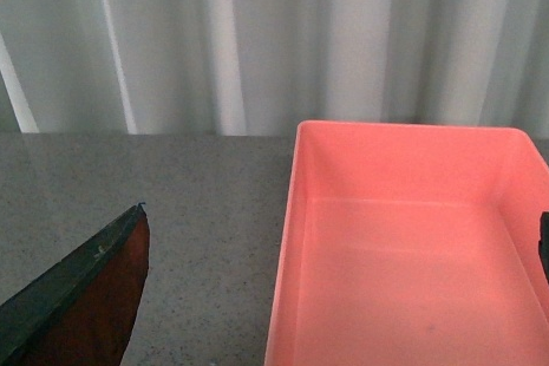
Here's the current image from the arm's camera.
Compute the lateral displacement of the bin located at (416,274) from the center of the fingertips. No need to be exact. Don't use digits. Right by four inches.
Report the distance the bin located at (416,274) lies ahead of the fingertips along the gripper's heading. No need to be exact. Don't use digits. Ten inches.
